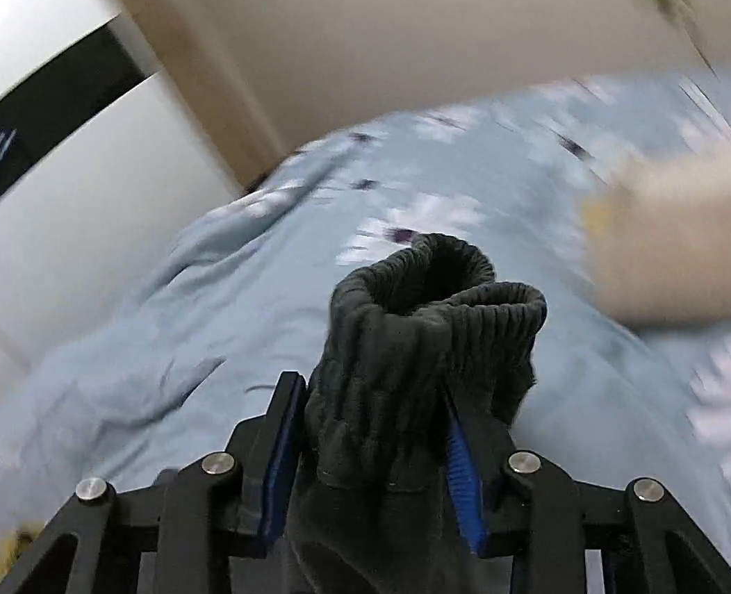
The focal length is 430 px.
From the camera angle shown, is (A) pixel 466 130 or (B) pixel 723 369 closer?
(B) pixel 723 369

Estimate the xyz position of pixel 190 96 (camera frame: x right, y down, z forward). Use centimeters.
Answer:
(-124.1, -139.2, 258.2)

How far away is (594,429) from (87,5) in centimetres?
176.5

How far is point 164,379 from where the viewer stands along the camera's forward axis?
1.952 feet

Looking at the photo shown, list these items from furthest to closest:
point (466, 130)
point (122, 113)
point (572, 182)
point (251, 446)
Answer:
point (122, 113) > point (466, 130) > point (572, 182) > point (251, 446)

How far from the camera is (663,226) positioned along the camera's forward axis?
33.1 centimetres

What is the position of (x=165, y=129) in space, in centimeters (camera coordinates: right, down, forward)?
(-72.5, -59.4, 132.9)

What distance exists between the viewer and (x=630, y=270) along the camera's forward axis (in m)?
0.32

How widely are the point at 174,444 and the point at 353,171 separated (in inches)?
25.36

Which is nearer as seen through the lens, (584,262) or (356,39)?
(584,262)

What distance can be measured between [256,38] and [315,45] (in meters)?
0.51

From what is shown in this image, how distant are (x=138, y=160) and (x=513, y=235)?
4.351ft

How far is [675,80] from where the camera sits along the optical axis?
20.17 inches

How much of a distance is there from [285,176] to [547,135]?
622mm

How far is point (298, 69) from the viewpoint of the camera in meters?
2.33

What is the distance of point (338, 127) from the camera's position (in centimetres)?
253.6

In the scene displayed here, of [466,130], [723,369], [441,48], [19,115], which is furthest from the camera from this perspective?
[441,48]

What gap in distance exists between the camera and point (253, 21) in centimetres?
219.6

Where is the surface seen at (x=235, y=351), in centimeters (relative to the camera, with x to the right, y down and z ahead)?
(-18.3, 7.8, 57.9)

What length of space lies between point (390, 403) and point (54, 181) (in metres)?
1.47

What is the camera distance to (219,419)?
526 mm

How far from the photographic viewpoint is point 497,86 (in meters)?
1.71

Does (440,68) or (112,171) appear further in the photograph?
(440,68)
